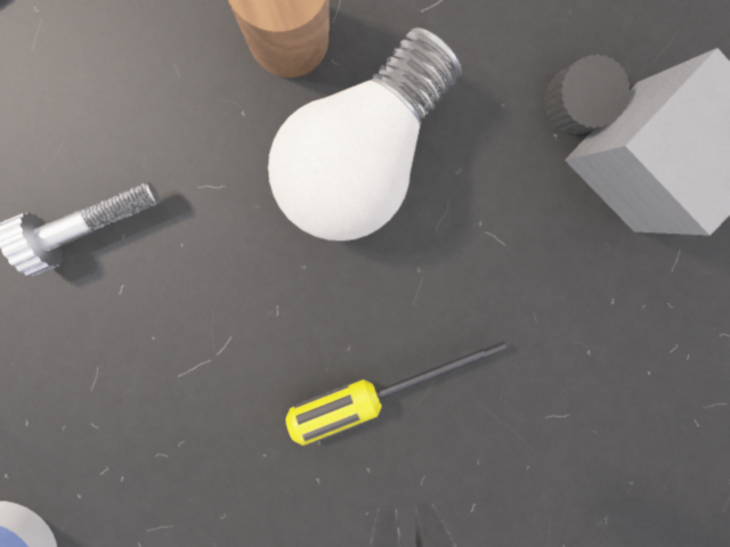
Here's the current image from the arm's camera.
Which direction and how far sideways to align the fingertips with the cylinder at x=284, y=33 in cm? Just the number. Count left as positive.
+3.5

Report the depth value at the bulb at x=359, y=144. Use cm. Just the number.
17.2

Is the cube at x=666, y=150 left or right of the gripper, and by how much in cm? Just the number. Count left as positive.
-10.0

